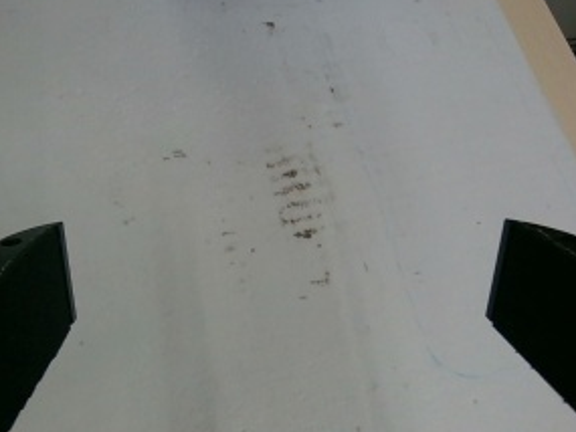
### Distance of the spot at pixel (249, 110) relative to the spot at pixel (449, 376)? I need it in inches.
9.0 inches

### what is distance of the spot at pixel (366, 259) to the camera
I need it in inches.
12.4 inches

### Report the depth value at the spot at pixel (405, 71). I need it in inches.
15.1 inches

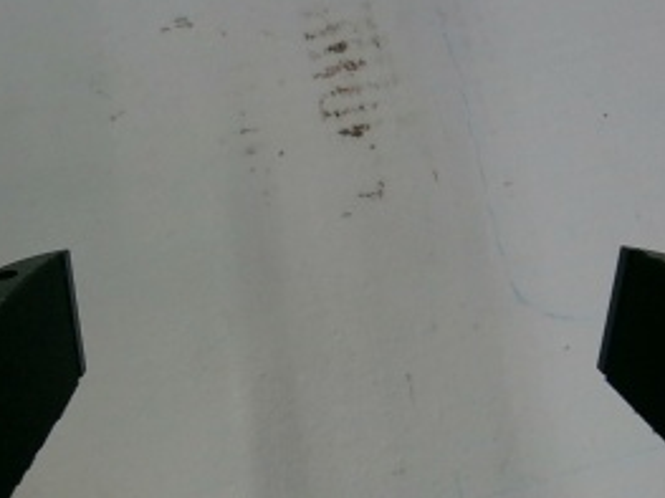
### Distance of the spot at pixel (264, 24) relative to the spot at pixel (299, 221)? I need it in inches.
4.1 inches

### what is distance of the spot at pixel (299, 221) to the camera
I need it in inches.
10.7 inches

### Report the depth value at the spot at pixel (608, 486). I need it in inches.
11.4 inches

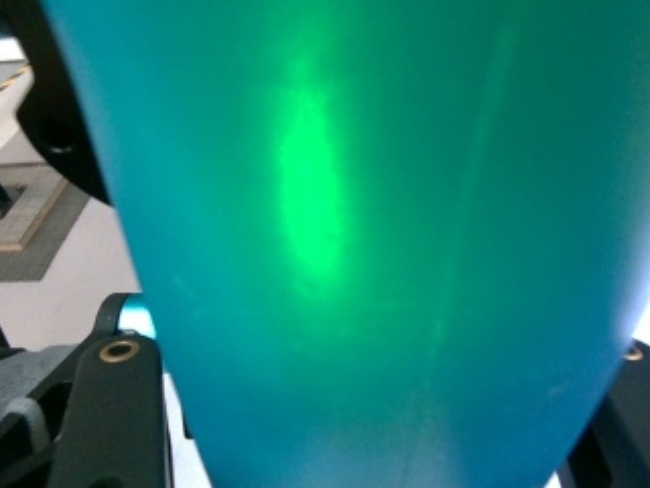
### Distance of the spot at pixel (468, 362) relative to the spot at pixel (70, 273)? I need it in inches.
48.6 inches

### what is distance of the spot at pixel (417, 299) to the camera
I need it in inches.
1.9 inches

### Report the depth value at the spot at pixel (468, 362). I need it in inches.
2.2 inches

